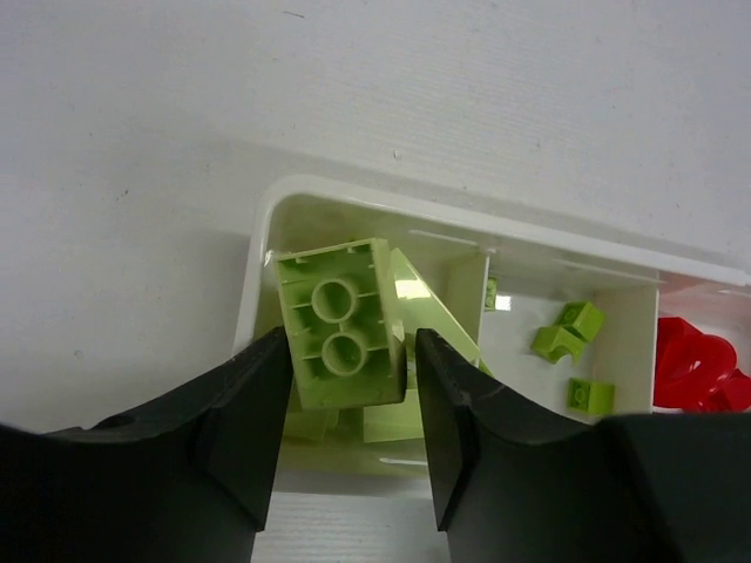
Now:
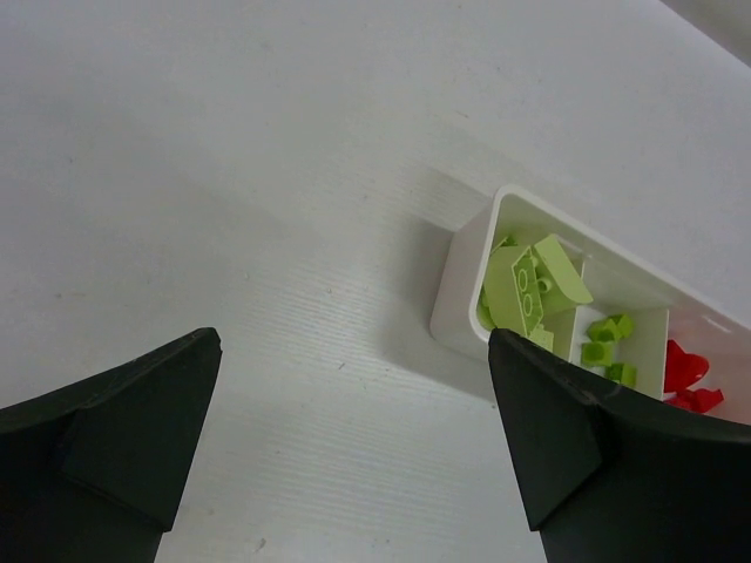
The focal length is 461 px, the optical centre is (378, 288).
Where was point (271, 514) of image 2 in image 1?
out of view
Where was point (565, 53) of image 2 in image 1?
out of view
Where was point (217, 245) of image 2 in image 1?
out of view
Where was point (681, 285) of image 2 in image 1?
[667, 260]
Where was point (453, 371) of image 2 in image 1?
hidden
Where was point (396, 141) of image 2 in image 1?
[169, 112]
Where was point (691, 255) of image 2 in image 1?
[718, 165]
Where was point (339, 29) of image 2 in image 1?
out of view
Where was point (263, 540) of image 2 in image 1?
out of view
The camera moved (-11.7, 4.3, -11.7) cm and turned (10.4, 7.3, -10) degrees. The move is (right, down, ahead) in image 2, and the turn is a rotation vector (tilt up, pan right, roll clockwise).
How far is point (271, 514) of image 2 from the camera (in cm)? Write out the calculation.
In image 1: out of view, so can't triangulate
Depth by eye ≈ 23.7 cm
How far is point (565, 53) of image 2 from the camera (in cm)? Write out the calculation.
In image 1: out of view, so can't triangulate
Depth by eye ≈ 41.1 cm
